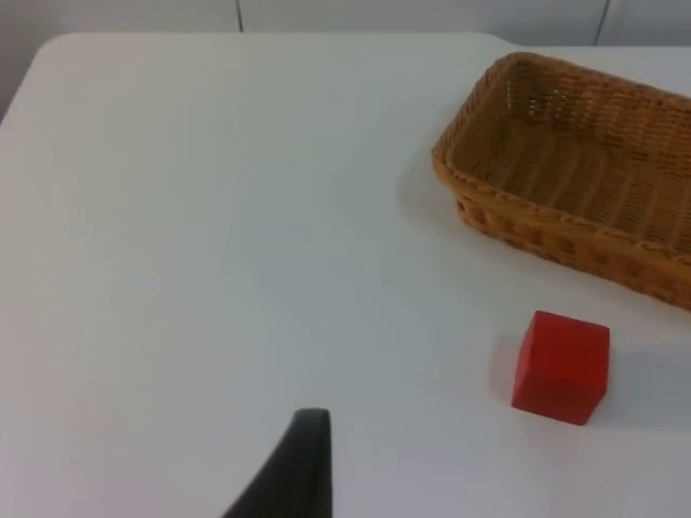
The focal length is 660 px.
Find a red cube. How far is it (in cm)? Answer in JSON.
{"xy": [559, 365], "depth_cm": 41.1}
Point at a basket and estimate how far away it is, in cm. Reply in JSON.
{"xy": [561, 222], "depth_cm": 46.5}
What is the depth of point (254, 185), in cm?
57.8
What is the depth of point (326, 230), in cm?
54.6
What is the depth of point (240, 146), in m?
0.612
